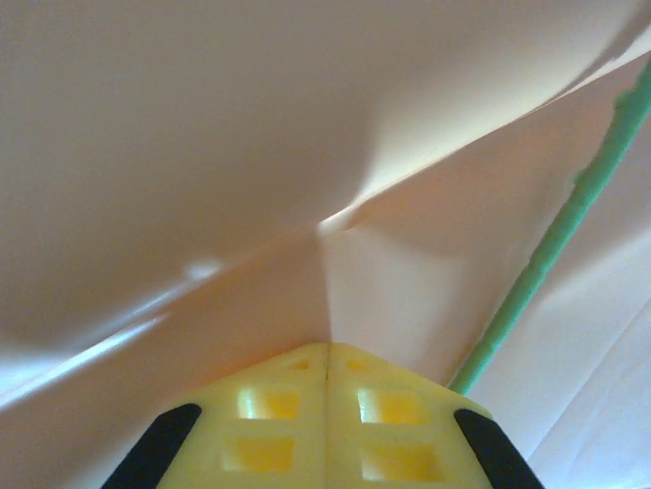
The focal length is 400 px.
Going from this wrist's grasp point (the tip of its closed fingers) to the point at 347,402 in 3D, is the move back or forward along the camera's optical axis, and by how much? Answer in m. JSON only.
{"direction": "back", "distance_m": 0.029}

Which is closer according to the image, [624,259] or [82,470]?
[82,470]

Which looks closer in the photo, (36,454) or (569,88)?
(36,454)

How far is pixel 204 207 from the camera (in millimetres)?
67

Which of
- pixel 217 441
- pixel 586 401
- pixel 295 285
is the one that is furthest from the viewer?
pixel 586 401

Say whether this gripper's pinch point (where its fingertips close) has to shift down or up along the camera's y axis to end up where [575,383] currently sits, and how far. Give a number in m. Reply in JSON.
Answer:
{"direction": "down", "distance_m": 0.023}

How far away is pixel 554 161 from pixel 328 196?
6.5 cm

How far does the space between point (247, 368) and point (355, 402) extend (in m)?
0.024

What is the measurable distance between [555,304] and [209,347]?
0.105 m

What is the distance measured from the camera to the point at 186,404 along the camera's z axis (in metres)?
0.065

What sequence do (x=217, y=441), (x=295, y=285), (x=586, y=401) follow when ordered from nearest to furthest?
(x=217, y=441), (x=295, y=285), (x=586, y=401)

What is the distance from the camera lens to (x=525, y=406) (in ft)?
0.450

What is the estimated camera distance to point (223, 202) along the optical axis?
6.8 centimetres

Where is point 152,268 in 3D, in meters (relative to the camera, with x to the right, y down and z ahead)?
(-0.029, 0.004, 0.067)

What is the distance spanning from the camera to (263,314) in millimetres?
79

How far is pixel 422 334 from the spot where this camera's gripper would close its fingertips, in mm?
26

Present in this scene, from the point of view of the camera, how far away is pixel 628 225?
0.407ft

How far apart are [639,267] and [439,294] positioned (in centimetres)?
8.8

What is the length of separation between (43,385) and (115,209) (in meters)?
0.033

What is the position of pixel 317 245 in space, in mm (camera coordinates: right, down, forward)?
(-1, 0, 79)

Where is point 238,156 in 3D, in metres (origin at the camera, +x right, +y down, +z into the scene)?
(-0.014, -0.014, 0.067)

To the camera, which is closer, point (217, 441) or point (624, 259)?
point (217, 441)

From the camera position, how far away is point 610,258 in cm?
12.7

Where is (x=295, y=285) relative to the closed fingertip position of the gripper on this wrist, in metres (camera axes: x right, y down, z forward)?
(-0.007, -0.021, -0.015)

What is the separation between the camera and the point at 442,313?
4.03 inches

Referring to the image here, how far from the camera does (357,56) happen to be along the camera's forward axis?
0.228 feet

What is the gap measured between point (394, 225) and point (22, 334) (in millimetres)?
69
